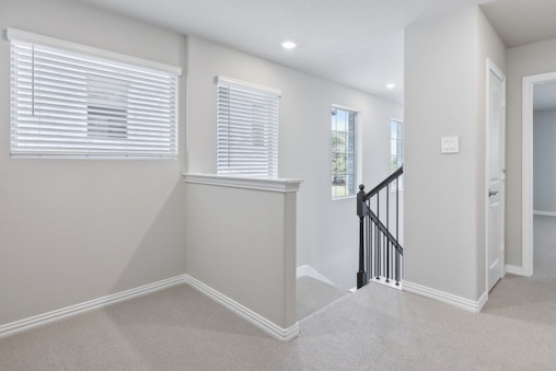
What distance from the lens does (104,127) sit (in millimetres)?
2554

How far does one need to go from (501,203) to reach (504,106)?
0.97 meters

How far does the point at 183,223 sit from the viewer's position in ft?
10.1

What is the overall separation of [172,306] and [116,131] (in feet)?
4.83

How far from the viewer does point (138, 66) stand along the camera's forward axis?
2684 millimetres

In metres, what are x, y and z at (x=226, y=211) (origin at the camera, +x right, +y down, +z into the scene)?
(-0.41, 0.20, 2.55)

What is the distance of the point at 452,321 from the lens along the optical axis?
2293 millimetres

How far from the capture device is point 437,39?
252cm

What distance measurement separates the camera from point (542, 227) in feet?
18.5

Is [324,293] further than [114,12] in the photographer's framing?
Yes

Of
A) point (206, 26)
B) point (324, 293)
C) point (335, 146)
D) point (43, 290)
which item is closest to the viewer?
point (43, 290)

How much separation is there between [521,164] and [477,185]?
125 cm

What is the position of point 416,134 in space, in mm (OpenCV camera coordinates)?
(1179, -440, 2677)

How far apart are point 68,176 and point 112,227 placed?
19.9 inches

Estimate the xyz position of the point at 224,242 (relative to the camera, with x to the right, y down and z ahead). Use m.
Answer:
(-0.42, 0.45, 2.59)

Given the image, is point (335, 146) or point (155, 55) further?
point (335, 146)

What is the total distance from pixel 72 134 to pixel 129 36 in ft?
3.07

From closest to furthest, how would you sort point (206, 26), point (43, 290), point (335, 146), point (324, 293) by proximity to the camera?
point (43, 290)
point (206, 26)
point (324, 293)
point (335, 146)

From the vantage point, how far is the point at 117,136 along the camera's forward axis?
2623 millimetres

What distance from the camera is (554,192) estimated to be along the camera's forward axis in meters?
6.83

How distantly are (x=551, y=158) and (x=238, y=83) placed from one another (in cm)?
730

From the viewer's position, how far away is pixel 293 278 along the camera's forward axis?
6.97 ft
